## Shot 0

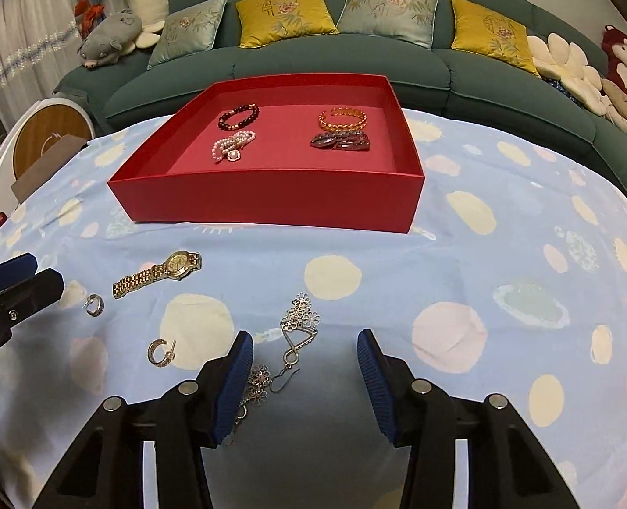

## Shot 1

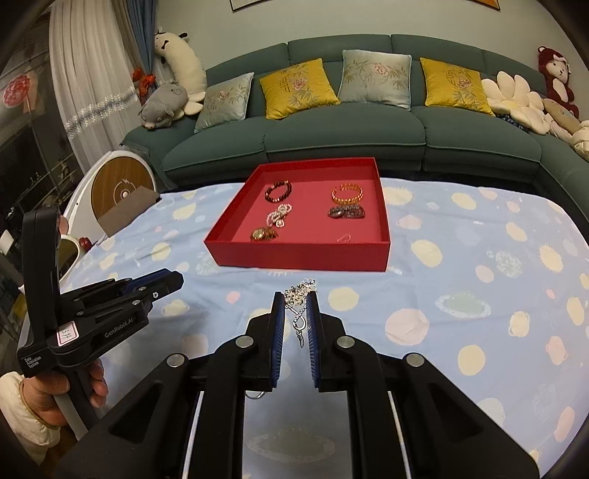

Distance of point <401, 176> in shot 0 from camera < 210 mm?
Yes.
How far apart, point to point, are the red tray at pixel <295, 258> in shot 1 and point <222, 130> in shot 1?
Approx. 1141 mm.
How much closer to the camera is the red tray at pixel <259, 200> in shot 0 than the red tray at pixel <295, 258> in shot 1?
100 mm.
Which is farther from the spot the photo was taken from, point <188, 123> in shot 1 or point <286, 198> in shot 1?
Point <188, 123> in shot 1.
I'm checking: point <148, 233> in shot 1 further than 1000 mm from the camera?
No.
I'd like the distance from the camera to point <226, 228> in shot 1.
Approx. 347 mm.
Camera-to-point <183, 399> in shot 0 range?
Approx. 66 mm.
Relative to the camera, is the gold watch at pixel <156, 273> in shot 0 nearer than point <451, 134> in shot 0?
Yes.
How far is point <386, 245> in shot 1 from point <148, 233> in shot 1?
Approx. 485 mm.
